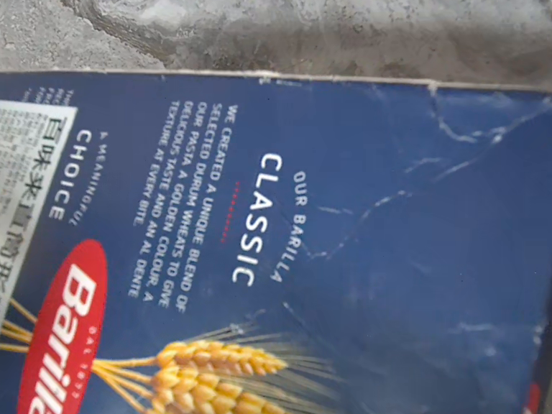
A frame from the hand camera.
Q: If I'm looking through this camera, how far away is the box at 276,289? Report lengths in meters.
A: The camera is 0.093 meters from the box at 276,289.
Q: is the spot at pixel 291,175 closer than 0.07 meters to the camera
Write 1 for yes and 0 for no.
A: 0
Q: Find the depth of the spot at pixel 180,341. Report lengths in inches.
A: Estimated at 3.9 inches.
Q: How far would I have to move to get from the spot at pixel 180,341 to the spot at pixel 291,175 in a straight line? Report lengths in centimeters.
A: Just about 4.0 centimeters.
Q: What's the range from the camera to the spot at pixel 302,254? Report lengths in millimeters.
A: It's about 93 millimeters away.
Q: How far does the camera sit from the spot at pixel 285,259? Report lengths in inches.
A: Looks like 3.7 inches.
